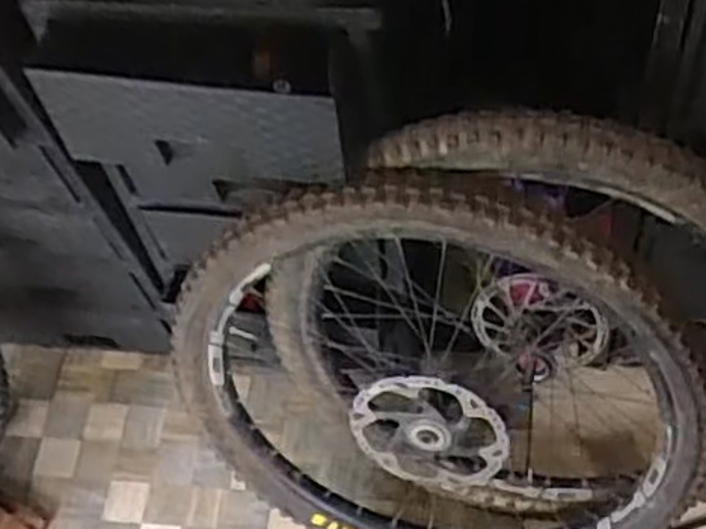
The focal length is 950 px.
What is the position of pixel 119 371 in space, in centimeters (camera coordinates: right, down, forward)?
(-38.7, 18.4, 162.8)

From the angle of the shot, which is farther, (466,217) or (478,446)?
(478,446)

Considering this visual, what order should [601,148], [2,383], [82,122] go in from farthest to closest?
[2,383]
[82,122]
[601,148]

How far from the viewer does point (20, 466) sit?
1.53 metres

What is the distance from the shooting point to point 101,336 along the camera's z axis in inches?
64.41

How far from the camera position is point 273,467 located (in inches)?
52.24

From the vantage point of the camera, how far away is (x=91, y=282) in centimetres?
147.3

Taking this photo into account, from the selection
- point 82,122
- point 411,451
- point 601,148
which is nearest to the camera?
point 601,148

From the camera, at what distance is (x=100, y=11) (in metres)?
1.00

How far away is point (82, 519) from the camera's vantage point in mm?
1509

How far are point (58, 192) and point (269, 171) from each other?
347 mm

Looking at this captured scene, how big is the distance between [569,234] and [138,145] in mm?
461

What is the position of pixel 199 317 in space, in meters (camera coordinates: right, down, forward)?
(-0.180, 0.066, 1.158)

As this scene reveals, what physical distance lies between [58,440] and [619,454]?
0.90 meters

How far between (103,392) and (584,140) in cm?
98.5

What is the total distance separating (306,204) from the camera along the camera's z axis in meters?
1.01

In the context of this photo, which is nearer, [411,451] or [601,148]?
[601,148]

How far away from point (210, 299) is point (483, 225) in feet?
1.15

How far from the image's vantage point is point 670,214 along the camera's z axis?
3.073ft

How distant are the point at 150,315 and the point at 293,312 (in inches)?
14.19

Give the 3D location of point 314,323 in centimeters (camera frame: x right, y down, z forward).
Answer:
(-4.7, 7.8, 122.2)

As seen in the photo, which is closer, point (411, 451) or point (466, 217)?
point (466, 217)

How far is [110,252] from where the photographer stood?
1.35m
